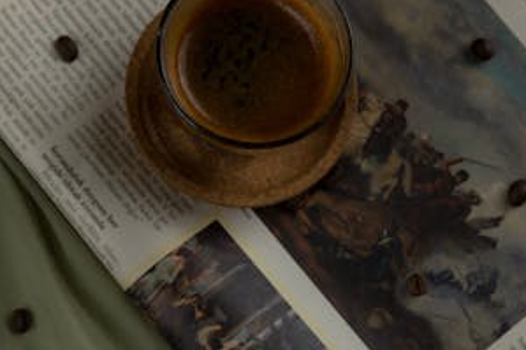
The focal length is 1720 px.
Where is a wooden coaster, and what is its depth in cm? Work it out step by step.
Position in the image: (220, 159)
Opposite edges: (127, 109), (322, 176)
Size in the image = √((322 − 127)² + (176 − 109)²) = 206 px
Actual size ≈ 8.7 cm
Depth = focal length × actual size / size in the image = 1720 × 8.7 / 206 = 72.6 cm
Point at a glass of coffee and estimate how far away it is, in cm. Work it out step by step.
Position in the image: (254, 53)
Opposite edges: (159, 29), (349, 76)
Size in the image = √((349 − 159)² + (76 − 29)²) = 196 px
Actual size ≈ 8.3 cm
Depth = focal length × actual size / size in the image = 1720 × 8.3 / 196 = 72.8 cm
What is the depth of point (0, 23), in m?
0.758
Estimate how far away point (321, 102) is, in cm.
72.2
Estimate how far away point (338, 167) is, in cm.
75.5
